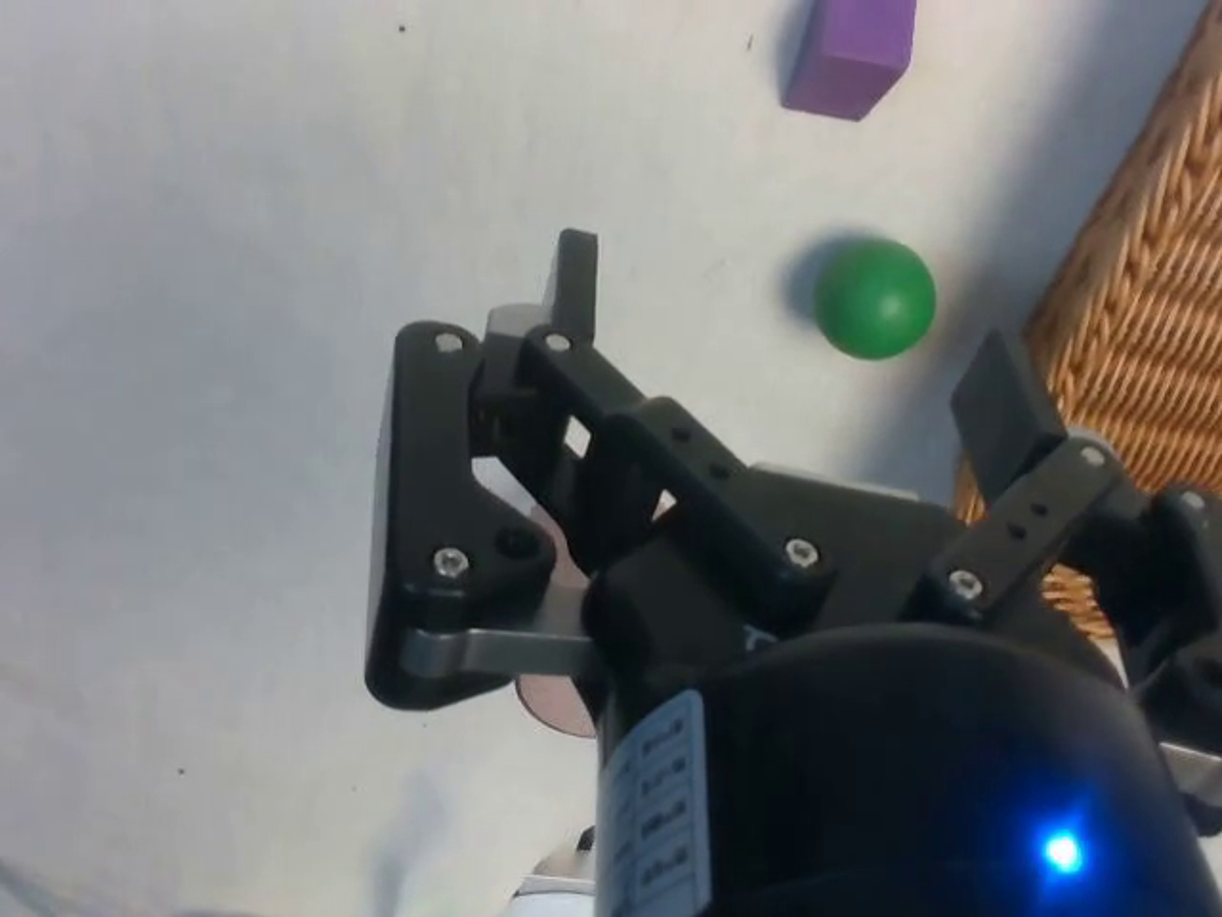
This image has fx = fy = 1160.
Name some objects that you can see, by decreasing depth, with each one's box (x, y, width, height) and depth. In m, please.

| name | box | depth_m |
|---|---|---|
| brown wicker basket | [1025, 0, 197, 636] | 0.451 |
| pink round object | [516, 508, 80, 229] | 0.436 |
| green ball | [813, 239, 123, 120] | 0.409 |
| purple block | [783, 0, 133, 120] | 0.364 |

